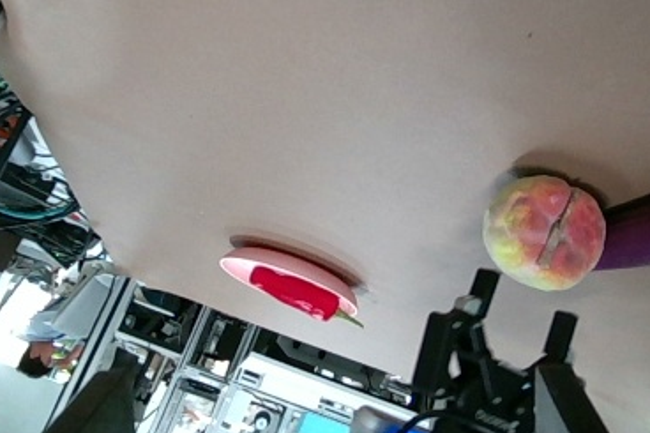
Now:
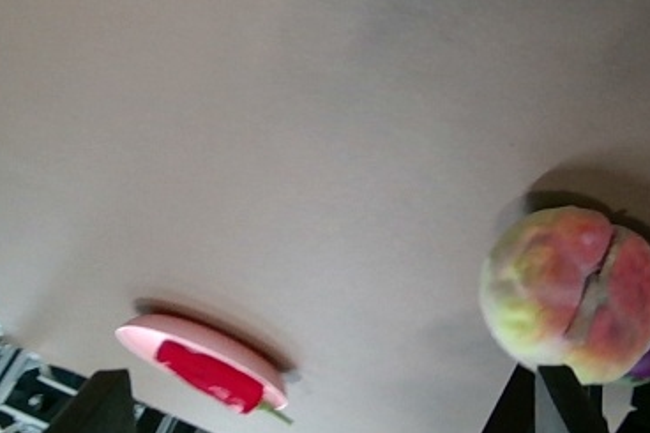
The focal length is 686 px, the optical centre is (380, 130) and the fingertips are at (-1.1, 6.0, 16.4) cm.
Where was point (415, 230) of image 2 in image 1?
[442, 187]
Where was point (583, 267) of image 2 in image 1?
[550, 218]
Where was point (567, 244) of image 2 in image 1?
[539, 203]
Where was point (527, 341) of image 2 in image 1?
[513, 265]
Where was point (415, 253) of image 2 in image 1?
[444, 202]
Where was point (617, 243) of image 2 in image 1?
[572, 201]
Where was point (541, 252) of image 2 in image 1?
[522, 209]
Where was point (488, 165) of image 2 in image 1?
[486, 147]
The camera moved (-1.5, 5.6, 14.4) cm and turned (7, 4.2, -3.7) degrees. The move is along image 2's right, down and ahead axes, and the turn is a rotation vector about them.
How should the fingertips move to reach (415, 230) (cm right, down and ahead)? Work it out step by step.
In image 1: (442, 187)
Lens distortion: small
With the camera's turn undone = (442, 187) rotated by (-7, -4.2, 3.7) degrees = (386, 275)
Parallax in y = 275 - 230 = 45 px
Pixels from centre = 275 - 130 = 145 px
Depth = (focal length * move down - pixels from centre * move ahead) / parallax = (686 * 5.6 - 145 * 14.4) / 45 = (3841.6 - 2088) / 45 = 1753.6 / 45 = 39.0 cm
Right of the camera = (x - centre x) * depth / focal length = (415 - 380) * 39.0 / 686 = 2.0 cm
Down from the camera = (y - centre y) * depth / focal length = (230 - 130) * 39.0 / 686 = 5.7 cm
From the fingertips = (right, down, depth) - fingertips = (2.0, 5.7, 39.0) - (-1.1, 6.0, 16.4) = (3.1, -0.3, 22.6) cm
Is that point where the fingertips would close? no
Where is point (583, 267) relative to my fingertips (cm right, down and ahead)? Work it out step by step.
In image 1: (550, 218)
Lens distortion: small
With the camera's turn undone = (550, 218) rotated by (-7, -4.2, 3.7) degrees = (492, 312)
Parallax in x = 492 - 583 = -91 px
Pixels from centre = 492 - 380 = 112 px
Depth = (focal length * move right - pixels from centre * move ahead) / parallax = (686 * (-1.5) - 112 * 14.4) / (-91) = (-1029 - 1612.8) / (-91) = -2641.8 / (-91) = 29.0 cm
Right of the camera = (x - centre x) * depth / focal length = (583 - 380) * 29.0 / 686 = 8.6 cm
Down from the camera = (y - centre y) * depth / focal length = (267 - 130) * 29.0 / 686 = 5.8 cm
From the fingertips = (right, down, depth) - fingertips = (8.6, 5.8, 29.0) - (-1.1, 6.0, 16.4) = (9.7, -0.2, 12.6) cm
Is that point where the fingertips would close? no
